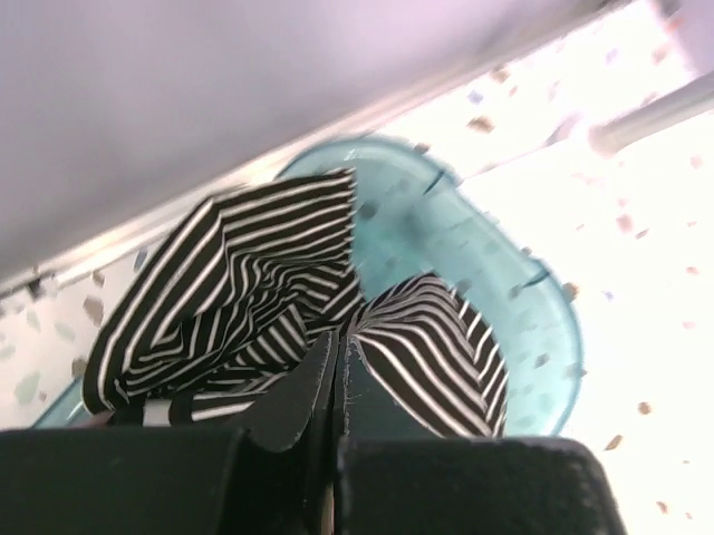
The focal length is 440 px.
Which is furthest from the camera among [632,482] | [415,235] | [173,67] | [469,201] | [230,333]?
[632,482]

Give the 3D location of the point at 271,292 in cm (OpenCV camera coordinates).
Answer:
(-5.8, 1.3, 27.4)

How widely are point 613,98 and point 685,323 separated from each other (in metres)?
0.233

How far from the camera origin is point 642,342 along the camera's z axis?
0.408 meters

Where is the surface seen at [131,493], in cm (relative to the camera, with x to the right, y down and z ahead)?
(-1.6, 1.6, 3.0)

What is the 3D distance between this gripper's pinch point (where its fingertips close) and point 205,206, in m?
0.122

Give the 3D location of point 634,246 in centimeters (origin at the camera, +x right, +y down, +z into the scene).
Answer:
(26.1, -2.3, 41.6)

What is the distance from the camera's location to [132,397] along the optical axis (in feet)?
0.734

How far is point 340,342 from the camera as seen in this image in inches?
5.12

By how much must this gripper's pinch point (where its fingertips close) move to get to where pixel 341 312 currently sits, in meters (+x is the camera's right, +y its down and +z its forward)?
(-0.007, 0.004, 0.149)

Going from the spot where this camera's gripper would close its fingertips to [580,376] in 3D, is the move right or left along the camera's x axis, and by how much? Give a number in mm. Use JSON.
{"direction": "right", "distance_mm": 158}

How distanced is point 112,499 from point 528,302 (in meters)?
0.393

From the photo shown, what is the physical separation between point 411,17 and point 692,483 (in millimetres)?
479

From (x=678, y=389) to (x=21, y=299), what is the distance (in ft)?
1.868

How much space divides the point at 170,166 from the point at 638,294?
16.75 inches

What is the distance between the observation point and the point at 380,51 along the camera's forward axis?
317mm

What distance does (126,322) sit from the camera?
8.33 inches

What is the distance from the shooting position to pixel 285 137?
36.5 centimetres

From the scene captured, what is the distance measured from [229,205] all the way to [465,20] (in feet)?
0.832

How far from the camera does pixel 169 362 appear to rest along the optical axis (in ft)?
0.742

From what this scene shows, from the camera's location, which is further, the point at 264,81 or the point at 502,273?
the point at 502,273

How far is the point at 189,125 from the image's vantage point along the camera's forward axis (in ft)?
0.885

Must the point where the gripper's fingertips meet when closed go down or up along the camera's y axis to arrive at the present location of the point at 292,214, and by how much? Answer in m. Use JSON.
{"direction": "up", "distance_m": 0.058}

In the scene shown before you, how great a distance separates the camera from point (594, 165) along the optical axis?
39.2cm

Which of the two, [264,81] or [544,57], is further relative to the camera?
[544,57]

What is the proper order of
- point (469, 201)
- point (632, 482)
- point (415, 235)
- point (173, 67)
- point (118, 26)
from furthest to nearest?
point (632, 482) > point (415, 235) > point (469, 201) > point (173, 67) > point (118, 26)

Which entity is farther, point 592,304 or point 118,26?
point 592,304
